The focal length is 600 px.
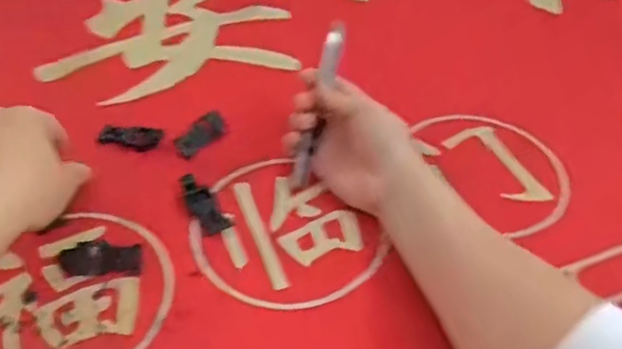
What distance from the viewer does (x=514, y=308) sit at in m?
0.333

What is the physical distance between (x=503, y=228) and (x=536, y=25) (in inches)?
11.08

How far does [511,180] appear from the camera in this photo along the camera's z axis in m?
0.468

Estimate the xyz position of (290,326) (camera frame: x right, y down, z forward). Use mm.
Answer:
(-13, 96, 376)

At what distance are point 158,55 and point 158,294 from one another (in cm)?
27.3

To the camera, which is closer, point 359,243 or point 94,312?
point 94,312

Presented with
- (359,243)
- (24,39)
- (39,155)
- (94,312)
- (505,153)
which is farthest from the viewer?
(24,39)

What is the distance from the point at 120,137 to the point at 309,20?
0.245 meters

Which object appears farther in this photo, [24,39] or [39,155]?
[24,39]

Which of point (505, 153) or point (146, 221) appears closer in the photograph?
point (146, 221)

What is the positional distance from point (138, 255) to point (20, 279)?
7.4 cm

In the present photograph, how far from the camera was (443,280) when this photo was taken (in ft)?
1.192

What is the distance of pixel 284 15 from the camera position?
0.616 metres

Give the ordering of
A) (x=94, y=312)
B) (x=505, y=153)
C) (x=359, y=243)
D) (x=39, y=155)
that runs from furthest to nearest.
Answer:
1. (x=505, y=153)
2. (x=359, y=243)
3. (x=94, y=312)
4. (x=39, y=155)

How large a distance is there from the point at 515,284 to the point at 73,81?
41.6 cm

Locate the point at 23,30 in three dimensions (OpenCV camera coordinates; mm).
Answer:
(-280, -140, 582)

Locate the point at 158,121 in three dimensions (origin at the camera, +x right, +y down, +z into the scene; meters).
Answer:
(-0.127, -0.044, 0.499)

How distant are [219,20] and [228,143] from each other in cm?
19.1

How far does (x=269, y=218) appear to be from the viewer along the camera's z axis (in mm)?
433

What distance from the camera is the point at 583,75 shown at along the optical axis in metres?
0.609

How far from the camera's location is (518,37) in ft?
2.117

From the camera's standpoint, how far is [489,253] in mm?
354

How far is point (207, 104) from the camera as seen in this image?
514mm
